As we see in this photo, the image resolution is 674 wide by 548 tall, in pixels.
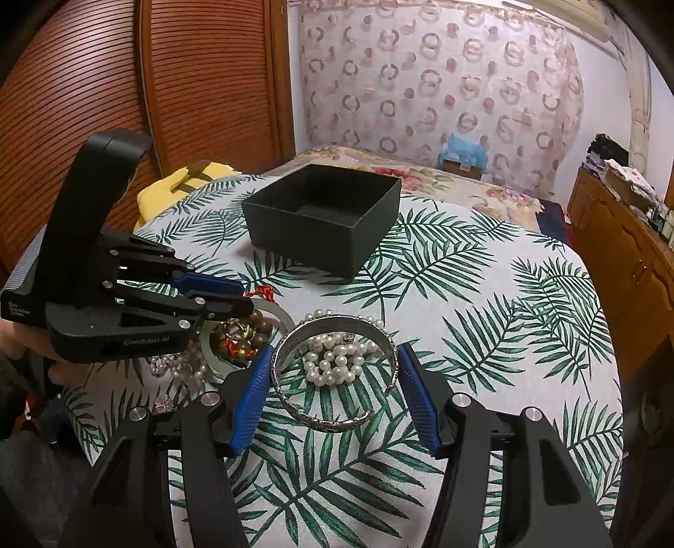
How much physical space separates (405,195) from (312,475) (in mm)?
357

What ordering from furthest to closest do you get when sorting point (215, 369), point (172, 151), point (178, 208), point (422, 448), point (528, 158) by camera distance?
point (528, 158) → point (172, 151) → point (178, 208) → point (215, 369) → point (422, 448)

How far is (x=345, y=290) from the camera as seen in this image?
22.8 cm

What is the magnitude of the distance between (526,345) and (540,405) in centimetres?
5.6

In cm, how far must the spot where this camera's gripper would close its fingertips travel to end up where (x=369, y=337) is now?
2.0

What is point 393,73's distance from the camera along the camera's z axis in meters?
1.464

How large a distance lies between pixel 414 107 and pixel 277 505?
7.217ft

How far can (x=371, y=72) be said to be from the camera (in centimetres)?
151.8

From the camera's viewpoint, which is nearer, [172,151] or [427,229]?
[427,229]

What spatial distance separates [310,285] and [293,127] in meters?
2.319

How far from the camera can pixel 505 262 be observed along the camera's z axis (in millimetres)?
249

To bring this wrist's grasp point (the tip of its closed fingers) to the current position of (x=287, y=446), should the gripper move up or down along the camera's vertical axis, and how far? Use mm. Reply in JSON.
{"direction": "down", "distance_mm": 61}

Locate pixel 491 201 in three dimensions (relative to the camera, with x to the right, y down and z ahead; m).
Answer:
(0.716, -0.383, 0.996)

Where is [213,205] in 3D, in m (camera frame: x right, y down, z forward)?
(-0.200, -0.129, 0.378)

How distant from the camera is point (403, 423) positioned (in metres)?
0.142

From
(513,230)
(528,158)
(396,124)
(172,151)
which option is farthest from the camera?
(396,124)

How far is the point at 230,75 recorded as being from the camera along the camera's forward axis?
2.618 ft

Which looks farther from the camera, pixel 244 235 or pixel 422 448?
pixel 244 235

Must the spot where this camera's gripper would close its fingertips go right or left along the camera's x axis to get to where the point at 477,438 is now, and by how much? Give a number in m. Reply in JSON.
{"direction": "right", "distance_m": 0.039}

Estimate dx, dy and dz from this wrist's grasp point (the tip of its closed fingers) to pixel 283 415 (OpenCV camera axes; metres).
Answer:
(-0.035, 0.047, 0.020)

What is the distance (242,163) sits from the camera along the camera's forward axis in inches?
43.68

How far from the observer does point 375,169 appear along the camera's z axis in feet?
3.991

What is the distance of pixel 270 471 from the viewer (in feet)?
0.398

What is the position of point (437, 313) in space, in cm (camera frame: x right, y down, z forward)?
(8.5, 2.4, 20.4)

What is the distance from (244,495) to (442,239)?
0.994 feet

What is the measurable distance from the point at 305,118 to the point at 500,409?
2492 mm
